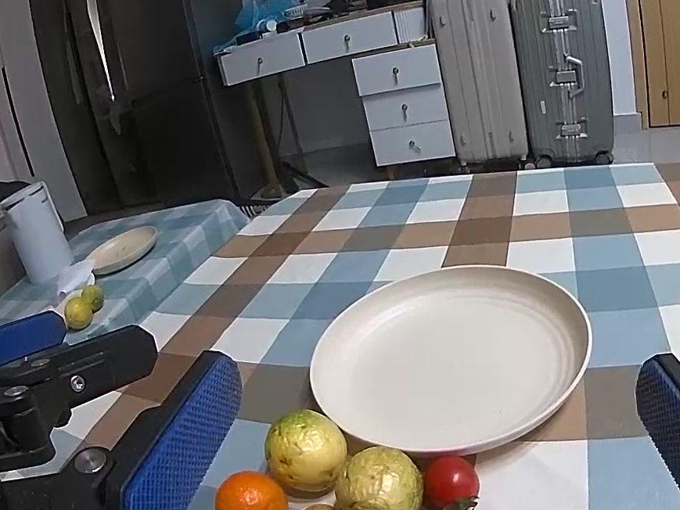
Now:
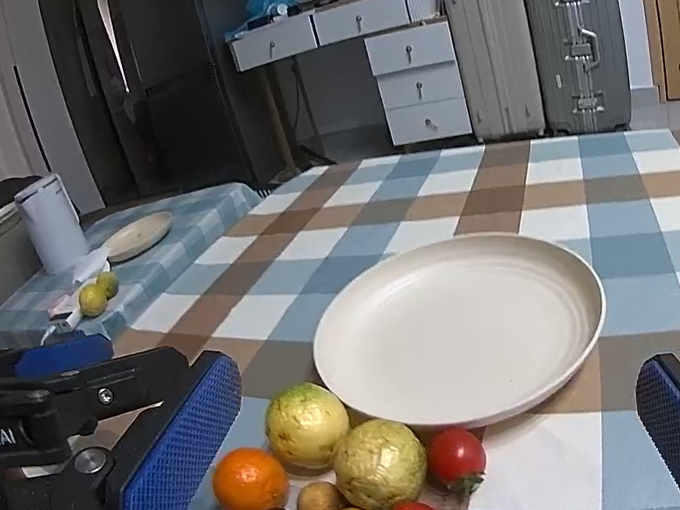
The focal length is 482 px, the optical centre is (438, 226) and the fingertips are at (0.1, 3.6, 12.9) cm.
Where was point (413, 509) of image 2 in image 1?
out of view
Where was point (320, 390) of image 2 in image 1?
[319, 417]
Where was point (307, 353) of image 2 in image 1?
[303, 378]
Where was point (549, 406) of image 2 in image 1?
[537, 434]
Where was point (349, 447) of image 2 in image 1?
[351, 473]
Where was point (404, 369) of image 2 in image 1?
[397, 396]
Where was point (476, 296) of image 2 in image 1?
[465, 326]
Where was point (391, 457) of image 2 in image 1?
[391, 483]
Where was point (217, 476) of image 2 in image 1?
[219, 499]
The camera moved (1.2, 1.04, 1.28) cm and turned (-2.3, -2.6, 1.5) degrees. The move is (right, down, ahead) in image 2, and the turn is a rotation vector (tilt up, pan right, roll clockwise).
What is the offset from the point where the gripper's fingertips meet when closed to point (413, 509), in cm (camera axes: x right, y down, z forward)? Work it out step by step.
In image 1: out of view, so can't triangulate
Depth by eye ≈ 19.9 cm
Right of the camera ≈ -1.2 cm
Down from the camera ≈ 13.4 cm
From the fingertips = (right, down, depth) - fingertips = (-1.2, 13.4, 19.9) - (0.1, 3.6, 12.9) = (-1.3, 9.8, 7.0) cm
Is that point where the fingertips would close? no
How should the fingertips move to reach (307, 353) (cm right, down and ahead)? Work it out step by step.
In image 1: (303, 378)
Lens distortion: too large to triangulate
Depth by eye ≈ 36.5 cm
Right of the camera ≈ -10.4 cm
Down from the camera ≈ 10.1 cm
From the fingertips = (right, down, depth) - fingertips = (-10.4, 10.1, 36.5) - (0.1, 3.6, 12.9) = (-10.5, 6.5, 23.6) cm
Is that point where the fingertips would close? no
